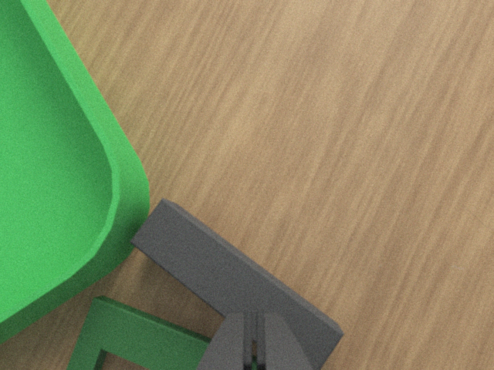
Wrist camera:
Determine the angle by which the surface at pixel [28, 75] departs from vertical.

about 90°

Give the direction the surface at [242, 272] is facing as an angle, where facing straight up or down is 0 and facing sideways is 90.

about 0°

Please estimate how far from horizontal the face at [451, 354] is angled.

about 0°

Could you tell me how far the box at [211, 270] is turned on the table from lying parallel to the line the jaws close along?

about 36°

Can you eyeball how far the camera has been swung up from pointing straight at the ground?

about 12°

